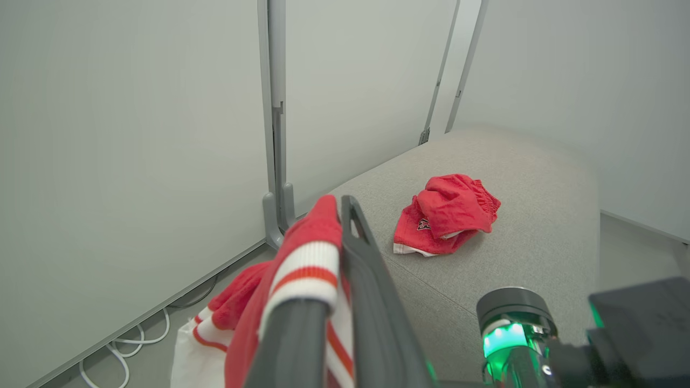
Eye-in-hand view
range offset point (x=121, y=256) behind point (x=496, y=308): 36.2 centimeters
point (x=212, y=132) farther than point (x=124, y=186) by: 10.2 centimeters
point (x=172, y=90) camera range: 48.8 centimeters
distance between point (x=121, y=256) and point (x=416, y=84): 128.6 centimeters
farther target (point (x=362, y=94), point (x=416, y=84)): Point (x=416, y=84)
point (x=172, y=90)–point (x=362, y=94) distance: 64.6 centimeters
